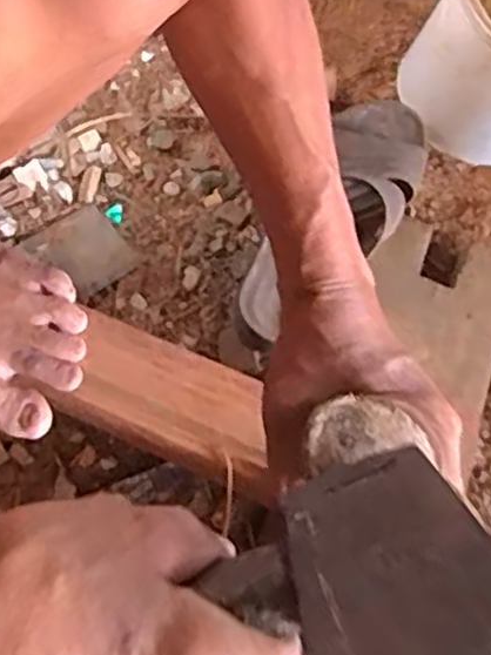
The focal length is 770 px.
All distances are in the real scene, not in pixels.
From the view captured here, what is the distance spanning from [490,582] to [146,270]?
1.671ft

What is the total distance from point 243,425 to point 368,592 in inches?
10.91

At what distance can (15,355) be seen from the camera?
1.732ft

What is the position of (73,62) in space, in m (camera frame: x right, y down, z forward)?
(-0.064, -0.097, 0.269)

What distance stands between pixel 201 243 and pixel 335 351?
380 millimetres

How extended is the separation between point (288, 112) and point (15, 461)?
1.316 feet

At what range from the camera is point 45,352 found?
53.6 cm

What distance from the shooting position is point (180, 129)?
79.3 cm

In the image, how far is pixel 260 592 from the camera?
0.975 feet

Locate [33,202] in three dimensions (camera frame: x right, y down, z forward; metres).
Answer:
(-0.212, -0.124, 0.749)

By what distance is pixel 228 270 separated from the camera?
2.394 feet

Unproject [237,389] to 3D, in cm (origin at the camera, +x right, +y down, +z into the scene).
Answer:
(-0.7, 3.8, 55.9)

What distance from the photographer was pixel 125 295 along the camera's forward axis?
715 mm

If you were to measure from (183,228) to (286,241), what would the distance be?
0.364m

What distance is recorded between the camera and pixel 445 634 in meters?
0.251

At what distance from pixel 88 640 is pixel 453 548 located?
0.117m

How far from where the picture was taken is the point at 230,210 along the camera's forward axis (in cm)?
75.9

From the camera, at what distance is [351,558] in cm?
28.9
